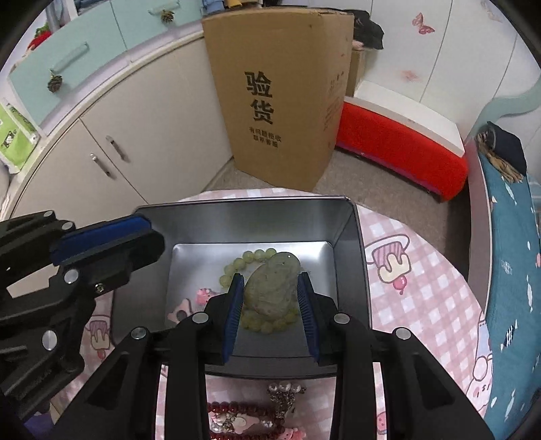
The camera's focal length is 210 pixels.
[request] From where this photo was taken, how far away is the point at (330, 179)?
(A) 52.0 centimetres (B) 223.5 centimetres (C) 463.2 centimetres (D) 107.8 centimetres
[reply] D
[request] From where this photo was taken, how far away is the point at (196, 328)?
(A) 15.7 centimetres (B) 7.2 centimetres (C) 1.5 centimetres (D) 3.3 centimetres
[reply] B
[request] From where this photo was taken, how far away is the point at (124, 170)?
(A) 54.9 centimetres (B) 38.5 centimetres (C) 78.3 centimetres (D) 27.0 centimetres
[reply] A
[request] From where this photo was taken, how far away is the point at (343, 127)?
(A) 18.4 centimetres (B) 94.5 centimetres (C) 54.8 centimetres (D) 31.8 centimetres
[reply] B
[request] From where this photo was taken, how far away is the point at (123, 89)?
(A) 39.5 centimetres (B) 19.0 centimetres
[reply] A
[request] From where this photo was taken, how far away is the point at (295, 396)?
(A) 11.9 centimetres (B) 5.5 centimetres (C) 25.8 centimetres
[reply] A
